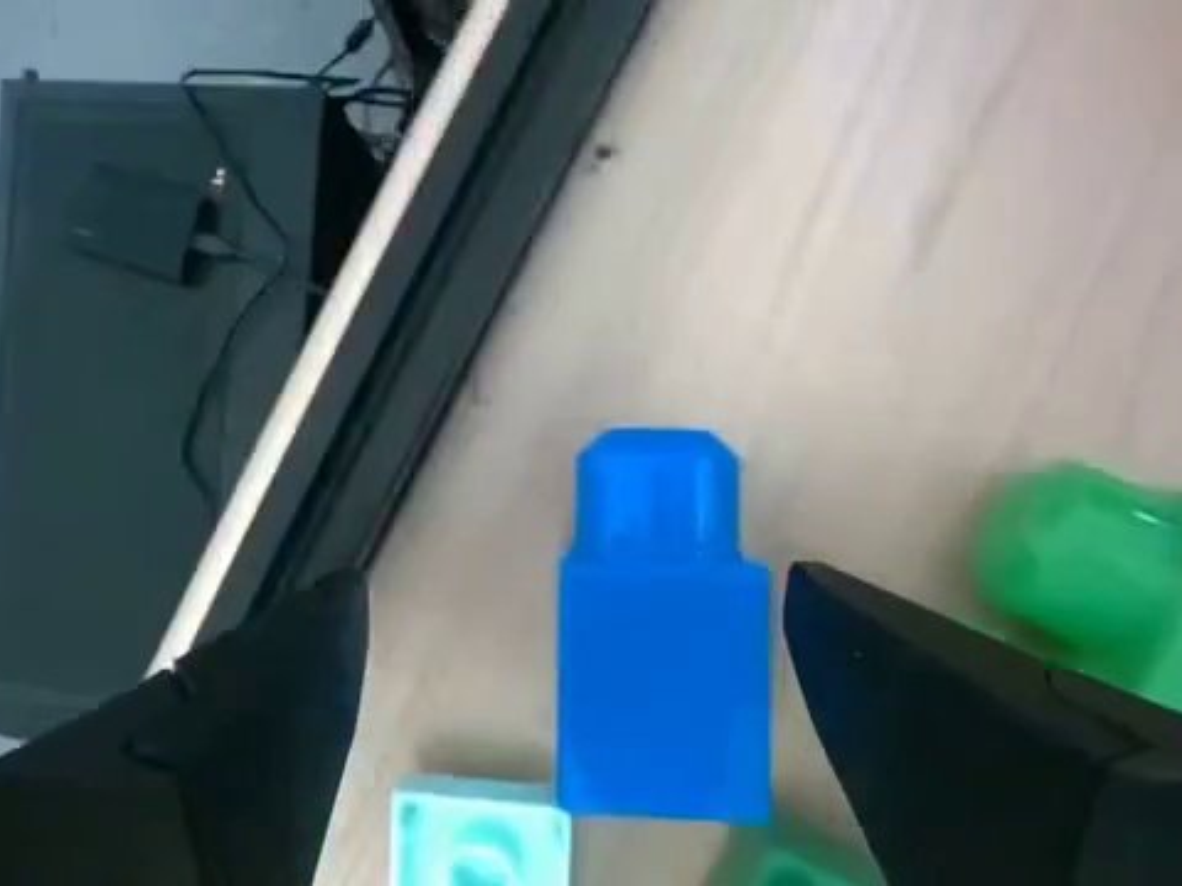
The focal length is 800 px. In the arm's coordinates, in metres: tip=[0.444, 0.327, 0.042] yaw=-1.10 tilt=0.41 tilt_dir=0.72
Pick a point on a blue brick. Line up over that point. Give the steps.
Blue brick: pixel (666, 594)
Going straight down, the gripper lands at: (573, 586)
Offset right in the image ≈ 0.013 m
Offset up in the image ≈ -0.001 m
Image right, in the arm's axes = (cos(yaw), sin(yaw)) = (cos(-1.10), sin(-1.10)) = (0.454, -0.891)
Image up, in the arm's axes = (-sin(yaw), cos(yaw)) = (0.891, 0.454)
Move = offset right × image right + offset up × image up = 0.013 × (0.454, -0.891) + (-0.001) × (0.891, 0.454) = (0.005, -0.012) m
Target = tip + move = (0.444, 0.327) + (0.005, -0.012) = (0.449, 0.315) m
Length of the move = √(0.005² + (-0.012)²) = 0.013 m
Lined up to begin with (within 0.02 m)? 0.013 < 0.02, so yes
